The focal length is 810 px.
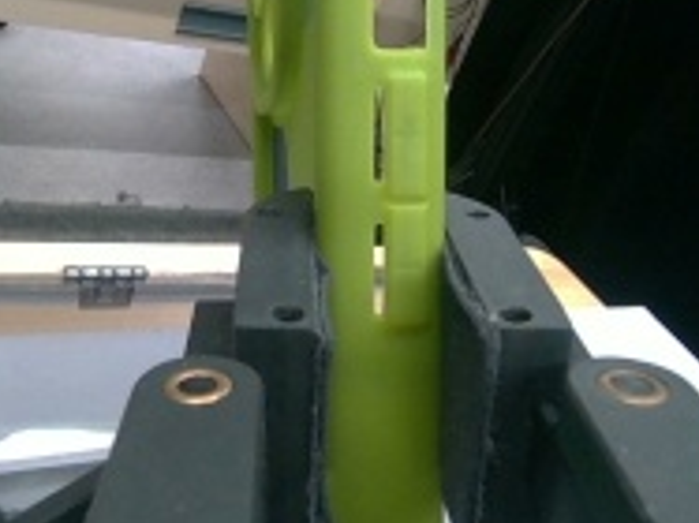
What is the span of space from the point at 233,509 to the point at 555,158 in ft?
5.452

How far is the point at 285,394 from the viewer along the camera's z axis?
0.261ft

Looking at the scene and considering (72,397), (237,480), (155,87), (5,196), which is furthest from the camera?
(155,87)

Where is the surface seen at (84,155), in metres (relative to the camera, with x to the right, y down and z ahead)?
(-0.563, -0.225, 1.669)

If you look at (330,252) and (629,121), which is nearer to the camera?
(330,252)

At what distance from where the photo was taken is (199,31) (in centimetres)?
148.9

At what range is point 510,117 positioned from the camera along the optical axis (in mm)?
1515

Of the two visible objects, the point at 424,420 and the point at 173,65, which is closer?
the point at 424,420

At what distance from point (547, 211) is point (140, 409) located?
169.6cm

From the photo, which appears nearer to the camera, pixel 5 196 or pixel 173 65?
pixel 5 196

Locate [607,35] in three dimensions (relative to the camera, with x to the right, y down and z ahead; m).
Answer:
(0.454, -0.402, 1.453)

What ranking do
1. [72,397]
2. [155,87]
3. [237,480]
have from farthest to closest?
1. [155,87]
2. [72,397]
3. [237,480]

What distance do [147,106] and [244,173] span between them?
0.321m

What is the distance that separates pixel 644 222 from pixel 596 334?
104.1cm

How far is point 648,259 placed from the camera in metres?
1.546

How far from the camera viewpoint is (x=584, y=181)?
1.666m

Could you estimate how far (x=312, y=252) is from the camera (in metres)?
0.092

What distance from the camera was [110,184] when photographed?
1.614 metres

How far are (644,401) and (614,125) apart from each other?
161.0cm

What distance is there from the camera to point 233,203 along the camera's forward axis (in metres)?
1.734

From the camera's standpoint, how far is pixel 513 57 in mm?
1489

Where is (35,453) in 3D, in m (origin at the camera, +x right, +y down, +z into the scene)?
(-0.129, 0.079, 0.327)

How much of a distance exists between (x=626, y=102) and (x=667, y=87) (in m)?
0.082
